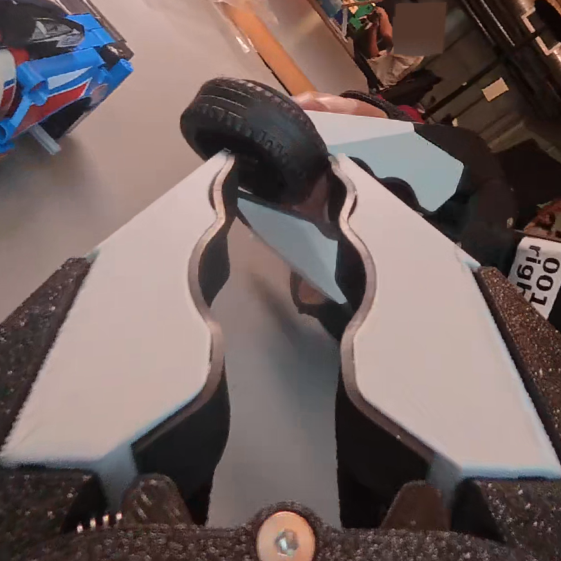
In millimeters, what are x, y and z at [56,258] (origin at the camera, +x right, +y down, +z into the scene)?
(-85, -10, 199)

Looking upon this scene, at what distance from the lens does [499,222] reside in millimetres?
239

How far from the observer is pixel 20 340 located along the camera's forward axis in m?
0.08

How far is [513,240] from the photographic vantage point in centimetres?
25.4

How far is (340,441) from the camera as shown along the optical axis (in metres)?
0.08

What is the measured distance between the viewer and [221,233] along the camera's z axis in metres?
0.10

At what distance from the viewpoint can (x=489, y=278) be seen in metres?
0.09

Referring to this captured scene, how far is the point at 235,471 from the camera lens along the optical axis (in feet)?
0.71

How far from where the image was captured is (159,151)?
0.31 metres

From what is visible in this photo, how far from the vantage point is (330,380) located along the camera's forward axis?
327 millimetres
